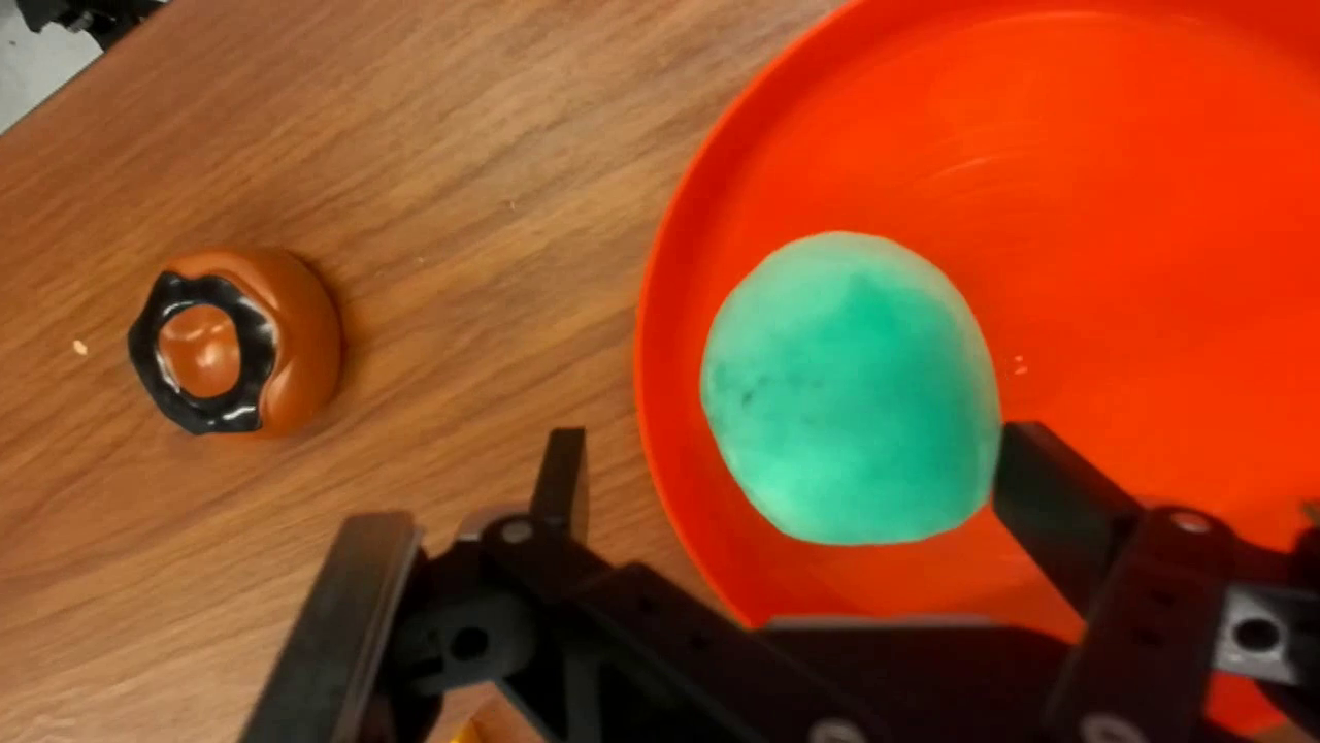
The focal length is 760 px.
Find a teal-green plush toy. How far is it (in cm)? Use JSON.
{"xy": [857, 413], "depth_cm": 15.0}
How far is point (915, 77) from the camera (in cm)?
18.8
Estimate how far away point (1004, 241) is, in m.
0.19
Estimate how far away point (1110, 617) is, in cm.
9.0
